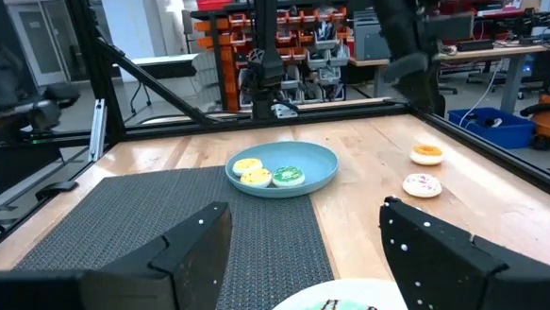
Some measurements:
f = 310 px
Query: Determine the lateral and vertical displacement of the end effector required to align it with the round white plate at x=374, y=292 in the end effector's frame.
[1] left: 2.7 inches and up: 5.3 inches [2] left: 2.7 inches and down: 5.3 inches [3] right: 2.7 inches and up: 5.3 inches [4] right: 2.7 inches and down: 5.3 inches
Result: 4
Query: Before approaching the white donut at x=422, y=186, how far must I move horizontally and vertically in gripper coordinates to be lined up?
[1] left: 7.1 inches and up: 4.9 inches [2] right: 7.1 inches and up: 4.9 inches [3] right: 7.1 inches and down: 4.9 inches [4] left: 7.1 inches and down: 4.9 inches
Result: 3
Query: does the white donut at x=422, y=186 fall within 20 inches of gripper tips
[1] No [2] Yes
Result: 2
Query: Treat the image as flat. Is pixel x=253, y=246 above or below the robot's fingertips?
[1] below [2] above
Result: 1
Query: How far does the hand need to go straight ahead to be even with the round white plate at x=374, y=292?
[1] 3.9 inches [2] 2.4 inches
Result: 1
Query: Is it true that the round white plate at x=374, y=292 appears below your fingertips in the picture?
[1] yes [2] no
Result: 1
